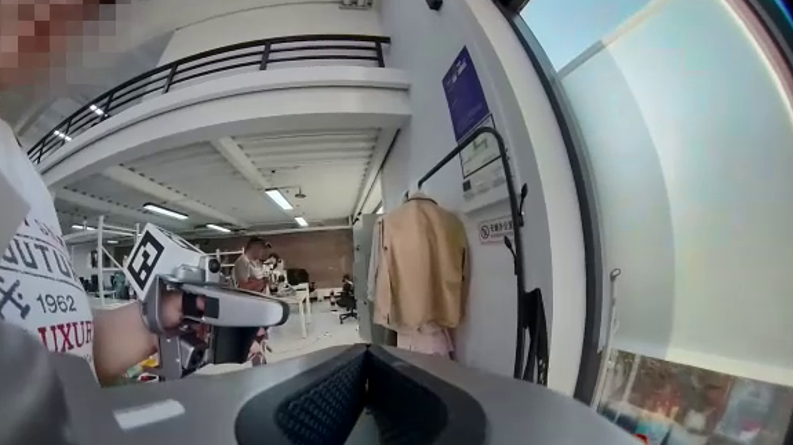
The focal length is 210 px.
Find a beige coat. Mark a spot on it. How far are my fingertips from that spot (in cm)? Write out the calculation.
Where the fingertips would meet: at (360, 342), depth ≈ 10.7 cm
Beige coat: at (424, 258), depth ≈ 113.7 cm
Ahead = object depth − fingertip depth = 113.7 − 10.7 = 103.0 cm
Right of the fingertips ≈ 28.6 cm
Down from the fingertips ≈ 2.1 cm
Straight-line distance = √(ahead² + right² + down²) = √(103.0² + 28.6² + 2.1²) = 106.9 cm
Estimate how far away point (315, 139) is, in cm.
253.3
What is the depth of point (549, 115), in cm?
66.2
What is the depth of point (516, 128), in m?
0.67
